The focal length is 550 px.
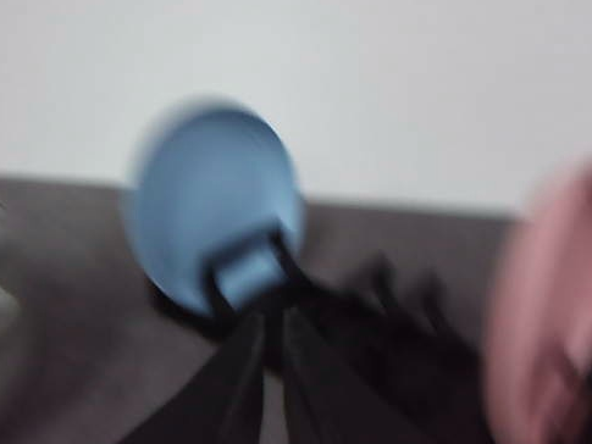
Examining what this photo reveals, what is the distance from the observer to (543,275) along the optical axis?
27.6 cm

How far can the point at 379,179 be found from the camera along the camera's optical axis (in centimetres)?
74.8

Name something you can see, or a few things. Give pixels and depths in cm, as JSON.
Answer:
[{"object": "pink plate", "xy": [554, 311], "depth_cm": 39.0}]

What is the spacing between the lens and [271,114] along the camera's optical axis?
2.419 ft

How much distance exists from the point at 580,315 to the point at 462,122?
0.343 metres

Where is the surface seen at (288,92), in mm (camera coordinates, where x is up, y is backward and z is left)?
(171, -720, 10)

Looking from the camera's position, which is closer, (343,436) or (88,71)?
(343,436)

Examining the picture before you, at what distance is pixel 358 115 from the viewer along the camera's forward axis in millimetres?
715

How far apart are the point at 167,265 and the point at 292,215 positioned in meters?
0.150

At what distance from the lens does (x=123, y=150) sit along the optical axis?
2.647ft

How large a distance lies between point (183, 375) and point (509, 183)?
482 millimetres

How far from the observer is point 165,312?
518 millimetres

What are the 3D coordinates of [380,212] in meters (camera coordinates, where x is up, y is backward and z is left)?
(0.012, -0.732, -0.111)

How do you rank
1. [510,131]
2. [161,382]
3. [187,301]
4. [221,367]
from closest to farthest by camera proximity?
[221,367], [161,382], [187,301], [510,131]

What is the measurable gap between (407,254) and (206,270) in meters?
0.255

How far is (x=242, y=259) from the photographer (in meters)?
0.516

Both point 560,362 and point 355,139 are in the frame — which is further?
point 355,139

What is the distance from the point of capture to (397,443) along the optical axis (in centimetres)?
7.6
